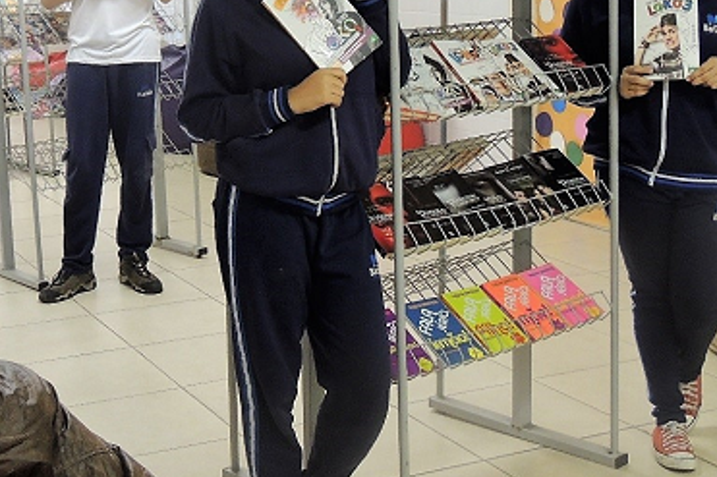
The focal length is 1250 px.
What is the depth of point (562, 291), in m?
3.309
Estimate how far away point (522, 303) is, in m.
3.219
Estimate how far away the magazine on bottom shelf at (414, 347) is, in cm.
290.0
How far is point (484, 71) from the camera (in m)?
2.992
